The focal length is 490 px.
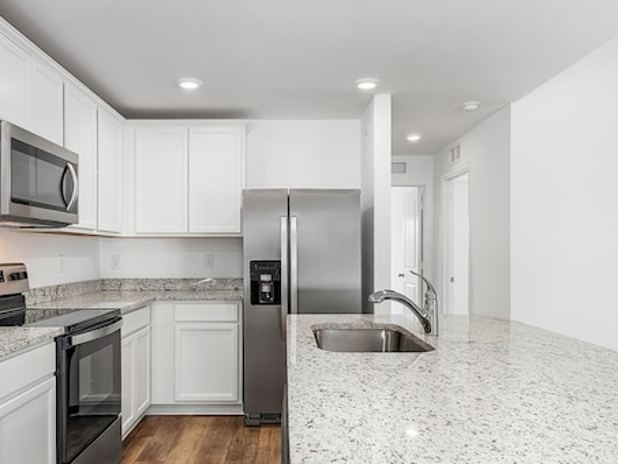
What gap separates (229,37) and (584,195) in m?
2.96

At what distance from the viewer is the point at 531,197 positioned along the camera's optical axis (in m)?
3.86

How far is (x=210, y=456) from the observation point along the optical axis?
2.91m

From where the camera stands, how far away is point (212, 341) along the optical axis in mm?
3612

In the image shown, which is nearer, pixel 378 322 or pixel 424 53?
pixel 378 322

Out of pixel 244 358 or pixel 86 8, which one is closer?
pixel 86 8

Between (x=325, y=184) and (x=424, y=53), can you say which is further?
(x=325, y=184)

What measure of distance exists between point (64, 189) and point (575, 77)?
3.75 metres

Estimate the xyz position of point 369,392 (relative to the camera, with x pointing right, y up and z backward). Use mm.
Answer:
(130, -351, -1060)

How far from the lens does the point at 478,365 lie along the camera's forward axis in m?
1.35

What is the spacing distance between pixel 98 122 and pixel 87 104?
223mm

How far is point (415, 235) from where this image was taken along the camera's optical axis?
6123 mm

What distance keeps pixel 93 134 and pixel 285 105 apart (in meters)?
1.43

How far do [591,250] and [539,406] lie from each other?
3.39 meters

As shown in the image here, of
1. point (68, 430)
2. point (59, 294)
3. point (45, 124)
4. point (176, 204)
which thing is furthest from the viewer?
point (176, 204)

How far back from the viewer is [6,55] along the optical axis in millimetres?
2159

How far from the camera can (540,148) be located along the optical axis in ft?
12.7

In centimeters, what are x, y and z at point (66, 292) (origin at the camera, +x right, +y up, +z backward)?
(-172, -43, -340)

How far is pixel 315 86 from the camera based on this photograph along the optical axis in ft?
11.1

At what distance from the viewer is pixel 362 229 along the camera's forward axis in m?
4.04

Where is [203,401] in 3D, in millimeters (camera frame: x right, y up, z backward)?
(-787, -1271, -3592)

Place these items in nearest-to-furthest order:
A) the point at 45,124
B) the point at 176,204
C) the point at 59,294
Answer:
the point at 45,124 → the point at 59,294 → the point at 176,204

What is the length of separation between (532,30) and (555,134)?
1564mm
